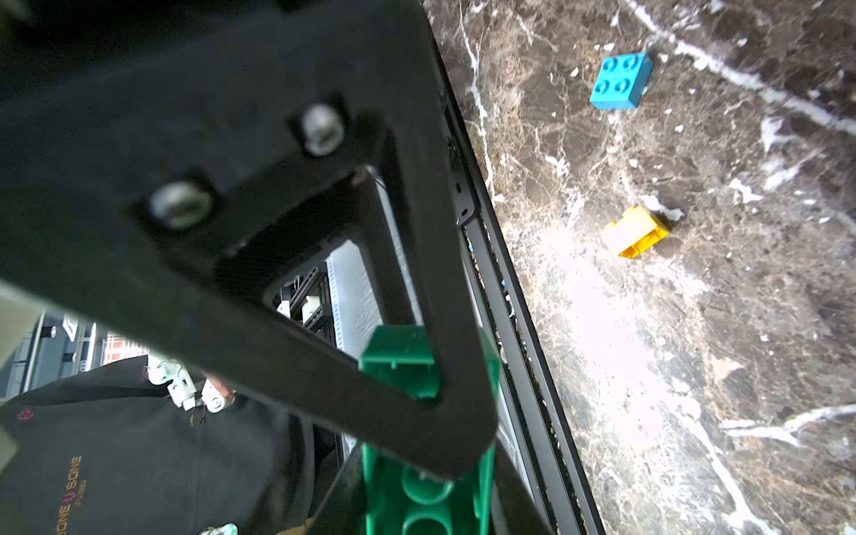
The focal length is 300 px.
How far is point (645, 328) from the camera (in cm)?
23.8
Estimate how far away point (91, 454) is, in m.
0.637
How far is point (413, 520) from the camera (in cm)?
7.3
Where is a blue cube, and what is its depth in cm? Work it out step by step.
Position in the image: (625, 71)
Edges: (600, 72), (642, 89)
Apparent size = √((642 − 600)² + (89 − 72)²) = 45 px
True size ≈ 3.6 cm
Depth = focal length × true size ÷ apparent size = 300 × 3.6 ÷ 45 = 24.0 cm
